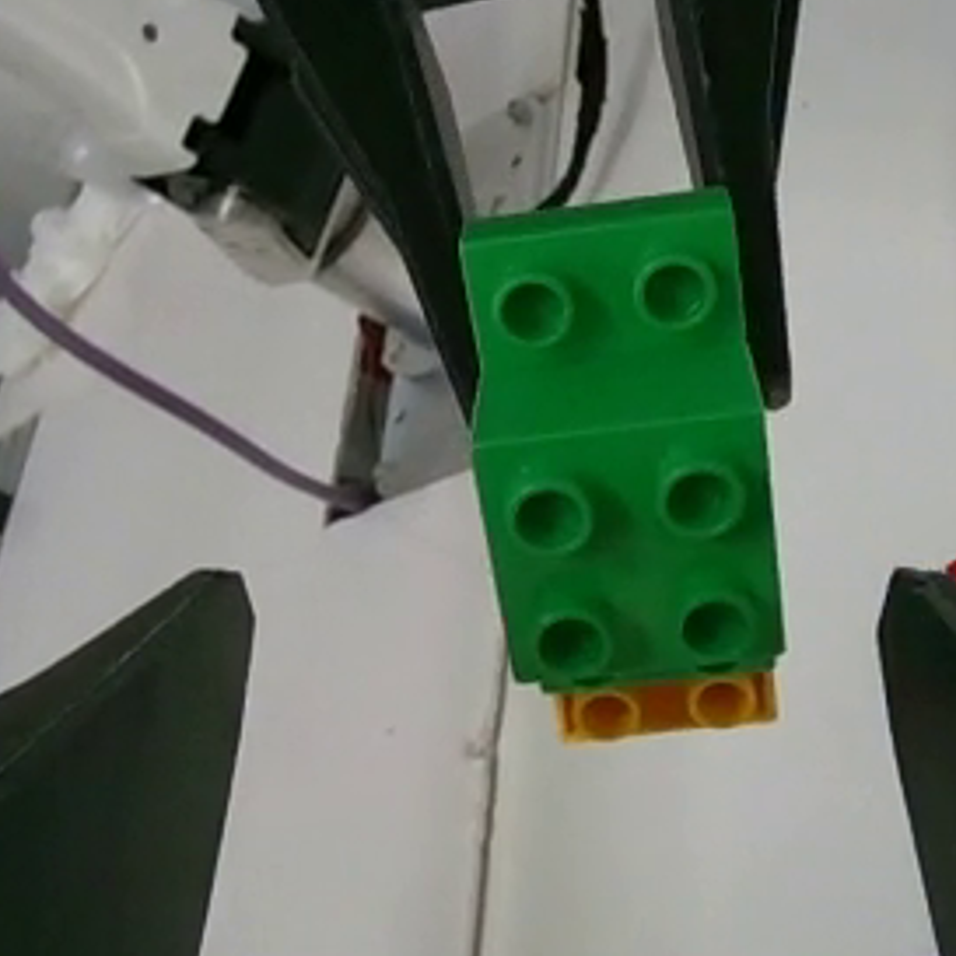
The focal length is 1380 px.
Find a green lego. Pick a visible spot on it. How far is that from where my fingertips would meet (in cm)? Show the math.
Where the fingertips would meet: pixel (563, 610), depth ≈ 14.9 cm
Green lego: pixel (621, 418), depth ≈ 14.6 cm
Forward = object depth − fingertip depth = 14.6 − 14.9 = -0.3 cm
Right of the fingertips ≈ 0.6 cm
Down from the fingertips ≈ -2.1 cm
Straight-line distance = √(forward² + right² + down²) = √((-0.3)² + 0.6² + (-2.1)²) = 2.2 cm
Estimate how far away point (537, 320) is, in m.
0.158
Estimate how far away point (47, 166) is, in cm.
115.0
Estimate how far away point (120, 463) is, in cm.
84.4
